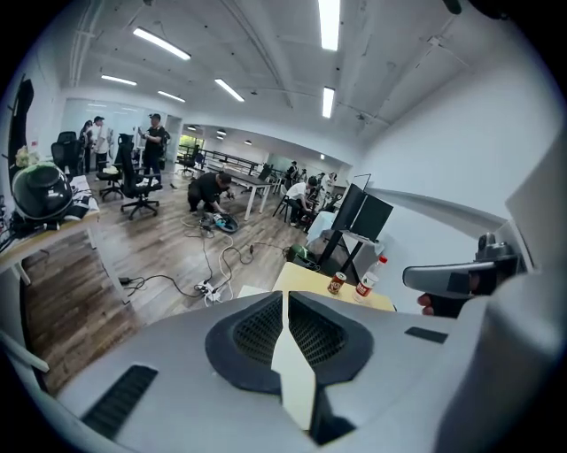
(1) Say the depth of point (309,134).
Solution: About 12.7ft
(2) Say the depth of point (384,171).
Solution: About 6.6ft
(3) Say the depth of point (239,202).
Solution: About 10.8ft
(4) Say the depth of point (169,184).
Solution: About 9.1ft
